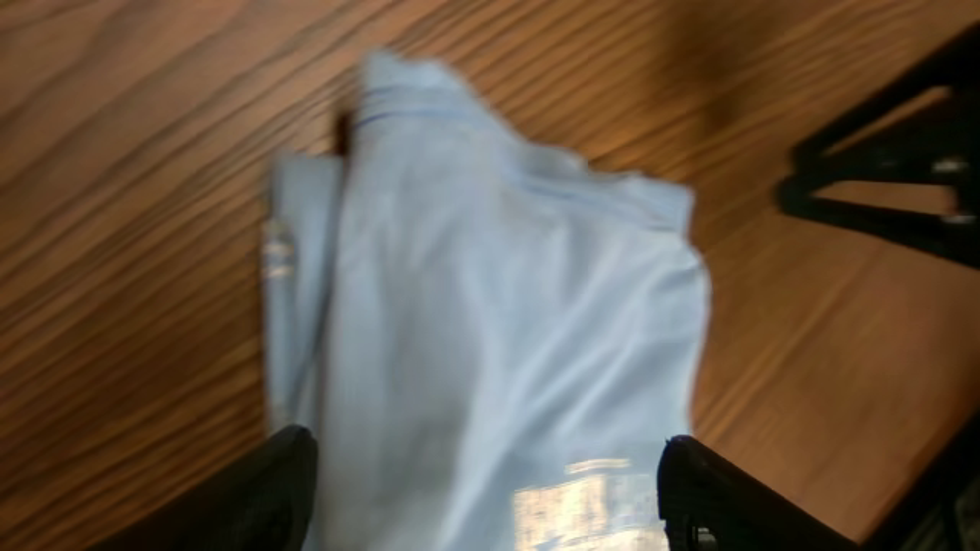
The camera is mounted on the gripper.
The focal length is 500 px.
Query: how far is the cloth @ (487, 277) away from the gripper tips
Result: 11.1 cm
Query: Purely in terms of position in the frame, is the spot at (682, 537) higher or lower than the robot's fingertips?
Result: lower
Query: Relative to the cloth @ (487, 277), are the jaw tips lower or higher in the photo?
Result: lower
